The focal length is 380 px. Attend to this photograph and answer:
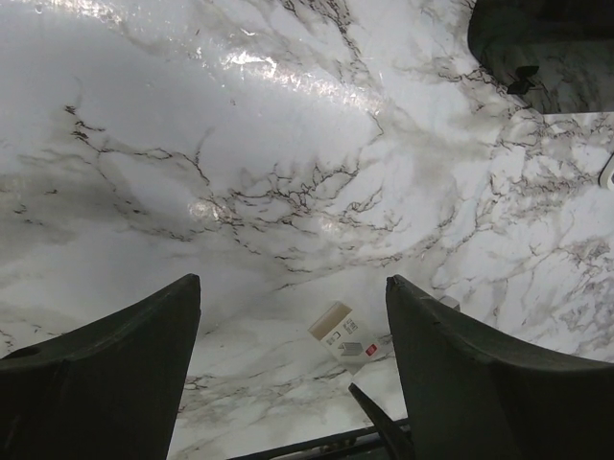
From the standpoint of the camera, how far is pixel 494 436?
65mm

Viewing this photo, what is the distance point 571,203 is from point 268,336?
12.73 inches

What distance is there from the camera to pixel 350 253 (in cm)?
25.0

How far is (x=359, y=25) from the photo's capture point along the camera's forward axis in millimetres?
191

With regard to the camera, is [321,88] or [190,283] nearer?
[190,283]

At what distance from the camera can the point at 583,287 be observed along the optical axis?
0.460 m

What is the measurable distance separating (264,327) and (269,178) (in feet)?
0.319

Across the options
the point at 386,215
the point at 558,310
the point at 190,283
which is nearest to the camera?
the point at 190,283

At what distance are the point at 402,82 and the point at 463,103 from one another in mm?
56

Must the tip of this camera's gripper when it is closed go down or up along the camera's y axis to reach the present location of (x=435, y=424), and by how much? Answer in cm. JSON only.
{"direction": "down", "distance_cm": 2.8}

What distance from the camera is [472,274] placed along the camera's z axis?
0.330 m

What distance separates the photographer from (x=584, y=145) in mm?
337

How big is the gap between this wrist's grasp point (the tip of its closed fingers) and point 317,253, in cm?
8.8

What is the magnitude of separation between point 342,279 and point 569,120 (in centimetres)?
23.8

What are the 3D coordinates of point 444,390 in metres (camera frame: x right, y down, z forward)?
(0.031, 0.035, 0.085)

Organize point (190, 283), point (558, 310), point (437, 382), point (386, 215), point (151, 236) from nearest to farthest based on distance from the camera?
point (437, 382)
point (190, 283)
point (151, 236)
point (386, 215)
point (558, 310)

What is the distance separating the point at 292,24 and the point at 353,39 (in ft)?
0.117

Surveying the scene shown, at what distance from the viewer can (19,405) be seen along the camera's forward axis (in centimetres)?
5.6

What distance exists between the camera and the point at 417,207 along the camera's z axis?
0.865 feet

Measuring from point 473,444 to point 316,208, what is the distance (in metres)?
0.163

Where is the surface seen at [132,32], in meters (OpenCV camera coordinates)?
(-0.070, -0.081, 0.148)

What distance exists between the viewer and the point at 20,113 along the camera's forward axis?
0.462ft

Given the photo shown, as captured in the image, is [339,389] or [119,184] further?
[339,389]

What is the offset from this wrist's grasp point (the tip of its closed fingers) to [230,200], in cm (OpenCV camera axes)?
(-3.5, -3.6, 4.6)

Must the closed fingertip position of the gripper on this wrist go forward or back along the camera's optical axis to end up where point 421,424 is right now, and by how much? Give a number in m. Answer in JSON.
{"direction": "back", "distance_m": 0.047}

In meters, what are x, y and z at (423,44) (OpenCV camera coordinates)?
(0.065, -0.109, 0.214)
